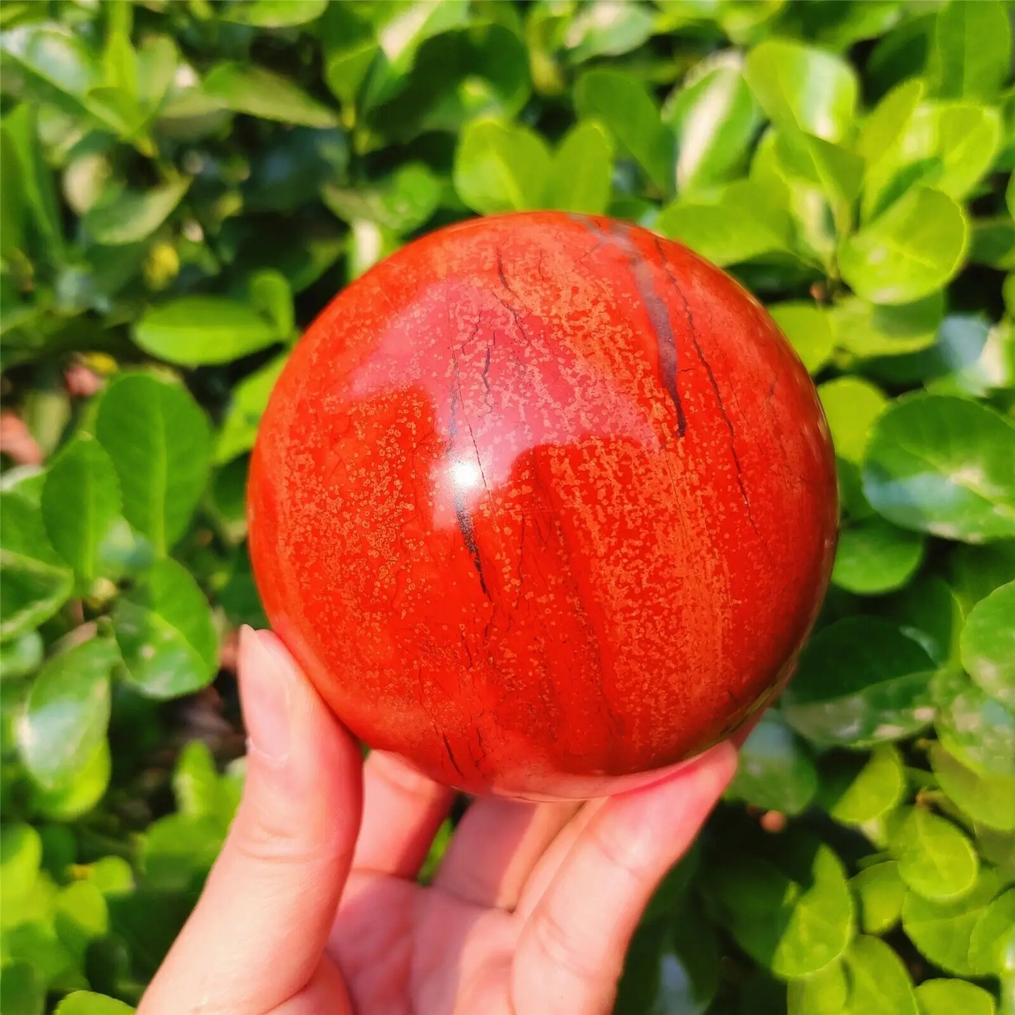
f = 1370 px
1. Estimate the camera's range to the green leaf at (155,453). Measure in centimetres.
25.3cm.
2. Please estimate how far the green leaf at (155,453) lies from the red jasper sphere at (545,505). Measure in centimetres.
9.3cm.
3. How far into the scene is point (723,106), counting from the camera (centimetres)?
26.8cm.
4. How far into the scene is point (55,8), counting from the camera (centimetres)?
28.2cm.
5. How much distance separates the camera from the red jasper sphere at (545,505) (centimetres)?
19.2cm.
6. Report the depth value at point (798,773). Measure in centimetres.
25.1cm.
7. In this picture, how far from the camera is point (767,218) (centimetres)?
25.0cm.
